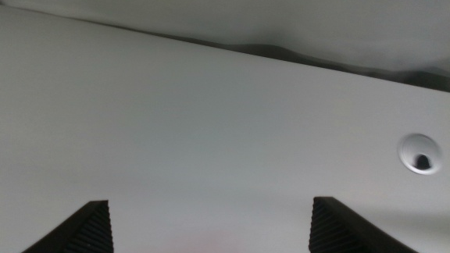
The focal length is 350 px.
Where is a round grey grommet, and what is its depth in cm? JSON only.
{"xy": [419, 151], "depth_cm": 46.4}
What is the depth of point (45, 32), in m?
0.47
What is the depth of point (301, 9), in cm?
42.5
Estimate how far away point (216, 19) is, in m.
0.45
